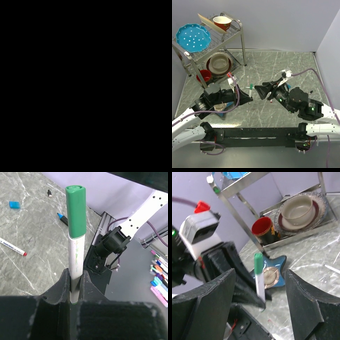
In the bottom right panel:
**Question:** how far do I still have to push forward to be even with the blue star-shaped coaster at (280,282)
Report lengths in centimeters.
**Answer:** 18.4cm

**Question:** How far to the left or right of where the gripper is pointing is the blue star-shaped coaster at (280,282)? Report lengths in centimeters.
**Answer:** Right: 6.9cm

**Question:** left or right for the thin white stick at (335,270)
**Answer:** Right

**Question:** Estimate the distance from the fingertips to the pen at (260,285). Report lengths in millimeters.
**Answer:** 71mm

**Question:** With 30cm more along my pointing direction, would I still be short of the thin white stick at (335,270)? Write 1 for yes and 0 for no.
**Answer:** 0

